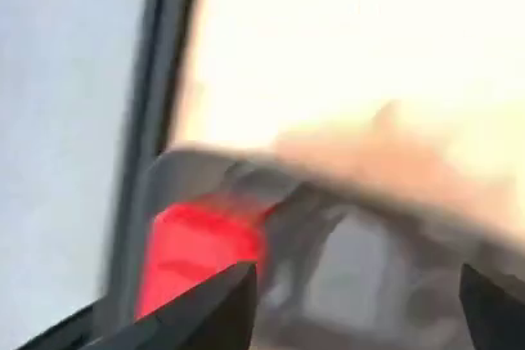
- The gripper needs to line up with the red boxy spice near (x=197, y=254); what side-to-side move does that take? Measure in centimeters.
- left 6.1 centimeters
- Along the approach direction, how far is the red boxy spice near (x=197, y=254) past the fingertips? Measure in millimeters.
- ~57 millimeters
